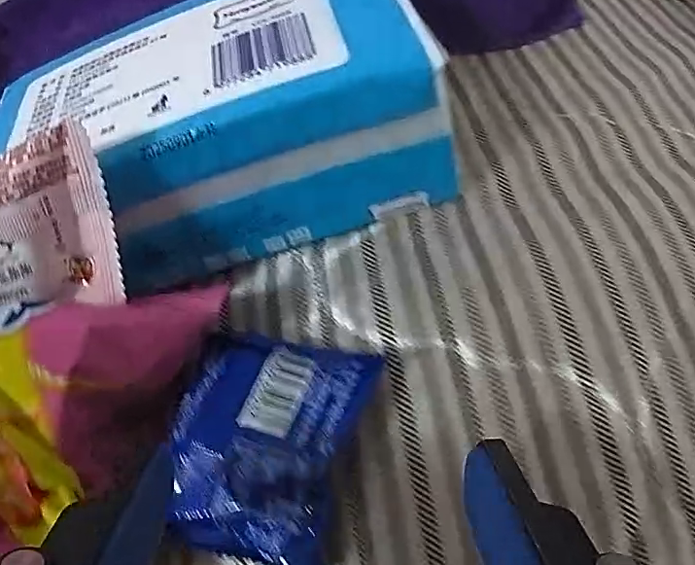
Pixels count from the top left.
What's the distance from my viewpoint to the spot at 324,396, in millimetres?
That's 146 mm.

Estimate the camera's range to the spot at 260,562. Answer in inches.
Close to 5.4 in.

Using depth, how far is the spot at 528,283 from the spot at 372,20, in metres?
0.086 m

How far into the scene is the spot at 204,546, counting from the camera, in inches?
About 5.3 in.

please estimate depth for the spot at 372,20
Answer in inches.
I'd say 6.2 in.

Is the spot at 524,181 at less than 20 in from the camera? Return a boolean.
True

